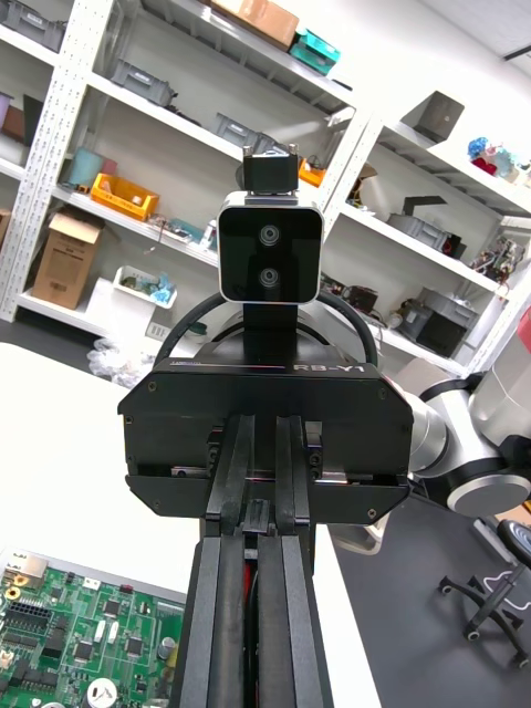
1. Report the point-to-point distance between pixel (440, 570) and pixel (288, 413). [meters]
approx 2.62 m
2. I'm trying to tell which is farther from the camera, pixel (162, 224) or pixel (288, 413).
Pixel (162, 224) sits farther back.
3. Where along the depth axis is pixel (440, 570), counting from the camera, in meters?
It's about 2.33 m away.
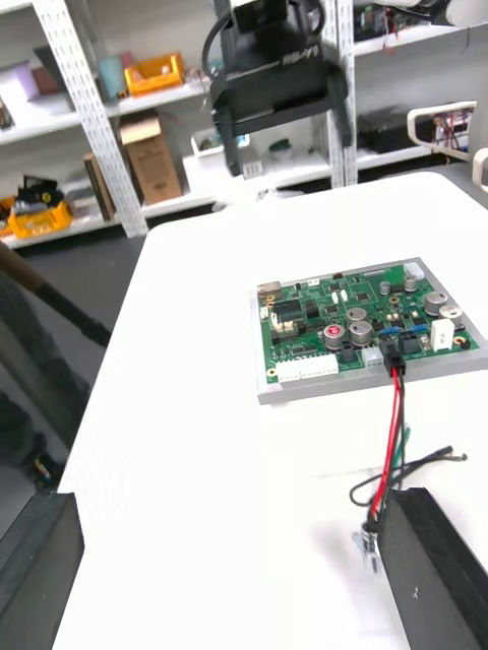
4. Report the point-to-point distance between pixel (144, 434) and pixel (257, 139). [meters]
approx 2.94 m
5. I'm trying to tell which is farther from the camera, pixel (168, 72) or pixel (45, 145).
Pixel (45, 145) sits farther back.
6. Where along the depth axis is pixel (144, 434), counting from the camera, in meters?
It's about 0.52 m away.
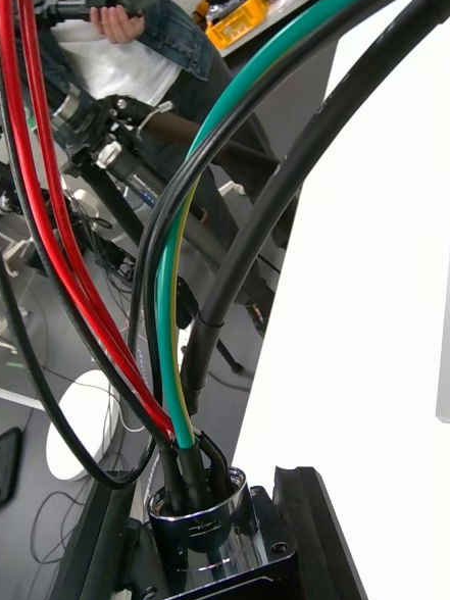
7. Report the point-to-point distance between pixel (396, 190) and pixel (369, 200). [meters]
approx 0.04 m
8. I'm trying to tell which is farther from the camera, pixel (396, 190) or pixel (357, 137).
Pixel (357, 137) sits farther back.
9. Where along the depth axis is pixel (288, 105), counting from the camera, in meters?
It's about 2.23 m away.
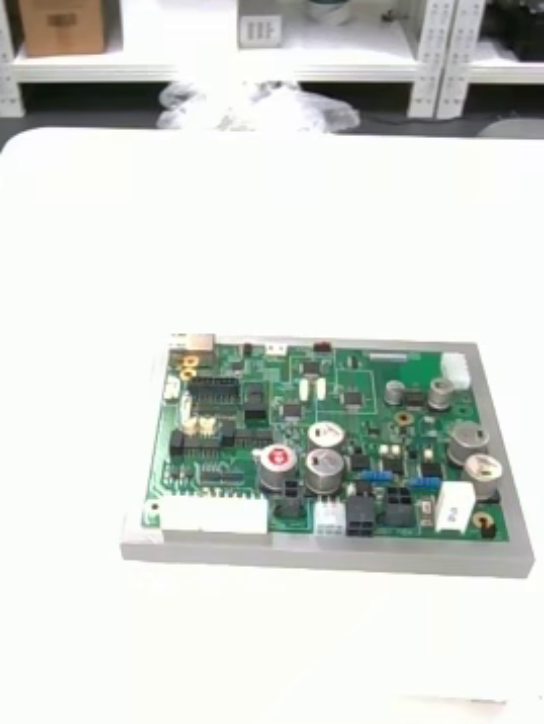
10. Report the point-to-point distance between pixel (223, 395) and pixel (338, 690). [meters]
approx 0.19 m
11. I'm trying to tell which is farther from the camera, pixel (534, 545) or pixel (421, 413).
Pixel (534, 545) sits farther back.
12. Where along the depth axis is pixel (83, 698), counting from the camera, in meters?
It's about 0.45 m away.
